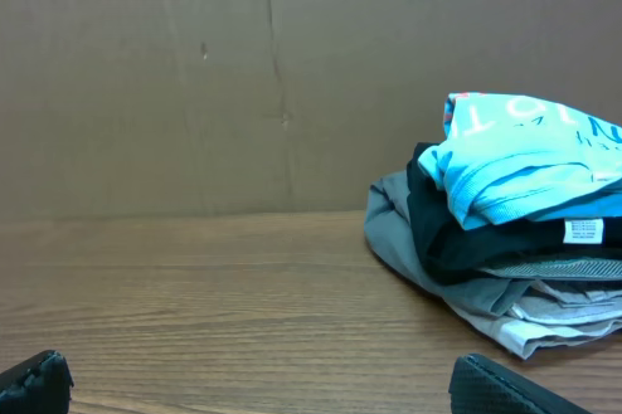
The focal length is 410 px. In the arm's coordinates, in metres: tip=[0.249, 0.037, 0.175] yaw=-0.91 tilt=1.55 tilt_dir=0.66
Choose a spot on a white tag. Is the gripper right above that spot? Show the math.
White tag: pixel (586, 228)
Going straight down, the gripper lands: below the image
Error right in the image ≈ 0.232 m
Error up in the image ≈ 0.199 m
Image right, in the arm's axes = (cos(yaw), sin(yaw)) = (cos(-0.91), sin(-0.91)) = (0.614, -0.790)
Image up, in the arm's axes = (-sin(yaw), cos(yaw)) = (0.790, 0.614)
Move = error right × image right + error up × image up = 0.232 × (0.614, -0.790) + 0.199 × (0.790, 0.614) = (0.300, -0.061) m
Target = tip + move = (0.249, 0.037) + (0.300, -0.061) = (0.549, -0.024) m
Distance to move = √(0.300² + (-0.061)²) = 0.306 m
Lined up (within 0.02 m)? 0.306 ≥ 0.02, so no
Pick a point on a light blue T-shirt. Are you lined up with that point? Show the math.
Light blue T-shirt: pixel (533, 161)
Going straight down, the gripper lands: below the image
Error right in the image ≈ 0.213 m
Error up in the image ≈ 0.241 m
Image right, in the arm's axes = (cos(yaw), sin(yaw)) = (cos(-0.91), sin(-0.91)) = (0.614, -0.790)
Image up, in the arm's axes = (-sin(yaw), cos(yaw)) = (0.790, 0.614)
Move = error right × image right + error up × image up = 0.213 × (0.614, -0.790) + 0.241 × (0.790, 0.614) = (0.321, -0.020) m
Target = tip + move = (0.249, 0.037) + (0.321, -0.020) = (0.570, 0.017) m
Distance to move = √(0.321² + (-0.020)²) = 0.322 m
Lined up (within 0.02 m)? 0.322 ≥ 0.02, so no
